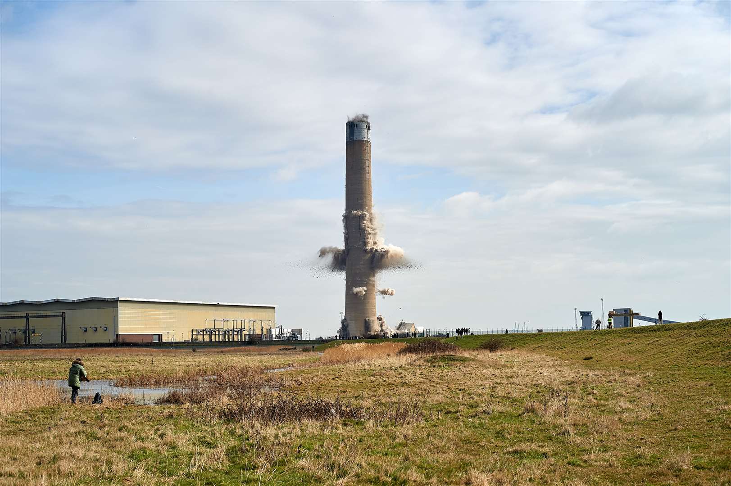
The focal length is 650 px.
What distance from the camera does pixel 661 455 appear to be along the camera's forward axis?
15039mm

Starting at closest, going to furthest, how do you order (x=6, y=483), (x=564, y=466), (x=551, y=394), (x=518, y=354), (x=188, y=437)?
(x=6, y=483)
(x=564, y=466)
(x=188, y=437)
(x=551, y=394)
(x=518, y=354)

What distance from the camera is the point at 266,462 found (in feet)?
48.9

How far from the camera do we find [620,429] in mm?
18656

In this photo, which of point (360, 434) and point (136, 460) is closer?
point (136, 460)

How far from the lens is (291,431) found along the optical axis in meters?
18.7

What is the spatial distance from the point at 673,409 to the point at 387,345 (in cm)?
4731

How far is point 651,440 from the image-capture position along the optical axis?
16.8m

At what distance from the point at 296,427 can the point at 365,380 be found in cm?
1680

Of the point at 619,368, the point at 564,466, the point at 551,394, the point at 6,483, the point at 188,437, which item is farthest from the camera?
the point at 619,368

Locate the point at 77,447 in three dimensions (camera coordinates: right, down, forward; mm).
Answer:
(-6919, 4924, 15680)

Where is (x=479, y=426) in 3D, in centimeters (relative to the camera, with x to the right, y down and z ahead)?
(352, 567, 2017)

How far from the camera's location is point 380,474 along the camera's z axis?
46.9 feet

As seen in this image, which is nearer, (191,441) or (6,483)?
(6,483)

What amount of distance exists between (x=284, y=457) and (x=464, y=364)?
29.3 metres

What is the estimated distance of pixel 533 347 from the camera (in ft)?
209

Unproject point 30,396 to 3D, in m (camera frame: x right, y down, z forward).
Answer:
(-12.69, 5.83, 24.77)

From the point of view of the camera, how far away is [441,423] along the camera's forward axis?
2062cm

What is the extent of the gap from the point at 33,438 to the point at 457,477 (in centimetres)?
1113

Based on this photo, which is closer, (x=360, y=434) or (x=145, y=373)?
(x=360, y=434)

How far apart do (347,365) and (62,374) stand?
1928 cm

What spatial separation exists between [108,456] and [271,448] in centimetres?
376

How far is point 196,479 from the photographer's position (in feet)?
44.6
